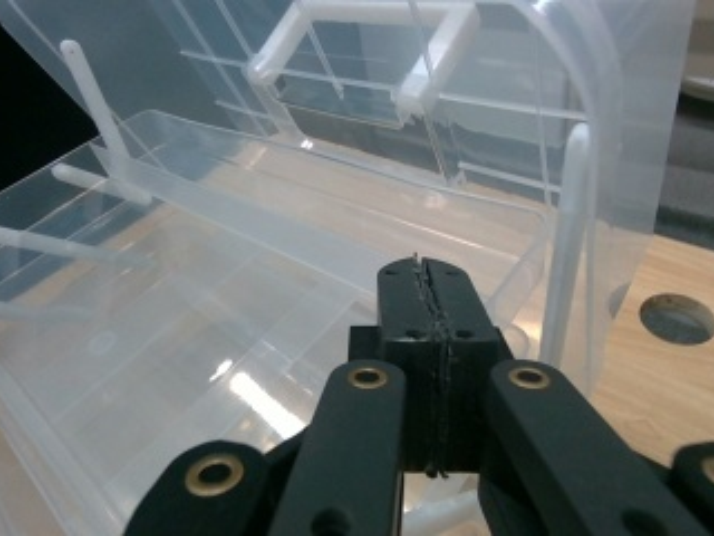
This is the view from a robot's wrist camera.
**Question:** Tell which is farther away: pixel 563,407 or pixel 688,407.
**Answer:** pixel 688,407

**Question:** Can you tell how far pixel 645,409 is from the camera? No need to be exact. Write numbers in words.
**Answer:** three hundred millimetres

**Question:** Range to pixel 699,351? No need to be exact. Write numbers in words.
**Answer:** three hundred twenty millimetres

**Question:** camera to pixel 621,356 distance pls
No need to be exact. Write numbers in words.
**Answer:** three hundred thirty-one millimetres

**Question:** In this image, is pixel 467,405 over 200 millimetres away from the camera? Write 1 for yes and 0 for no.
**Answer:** 0

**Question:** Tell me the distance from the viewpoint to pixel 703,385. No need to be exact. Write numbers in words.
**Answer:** three hundred three millimetres

